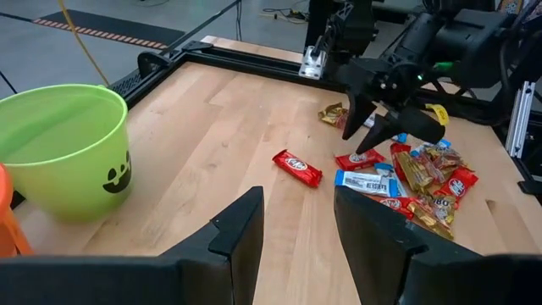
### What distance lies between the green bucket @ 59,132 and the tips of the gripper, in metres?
roughly 0.385 m

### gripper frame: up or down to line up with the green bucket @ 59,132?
It's down in the gripper's frame.

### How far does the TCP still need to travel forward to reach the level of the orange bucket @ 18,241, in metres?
About 0.095 m, forward only.

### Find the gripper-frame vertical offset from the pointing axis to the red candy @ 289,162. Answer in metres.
It's 0.103 m down in the gripper's frame.

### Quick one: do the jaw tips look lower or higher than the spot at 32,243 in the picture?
The jaw tips are higher in the picture.

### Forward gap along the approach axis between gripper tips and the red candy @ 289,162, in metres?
0.306 m.

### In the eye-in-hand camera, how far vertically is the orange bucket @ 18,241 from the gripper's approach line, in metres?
About 0.092 m down.

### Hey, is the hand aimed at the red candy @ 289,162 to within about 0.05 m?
nope

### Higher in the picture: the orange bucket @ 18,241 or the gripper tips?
The gripper tips are higher in the picture.

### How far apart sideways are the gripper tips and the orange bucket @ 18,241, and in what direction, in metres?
Should be 0.226 m left.

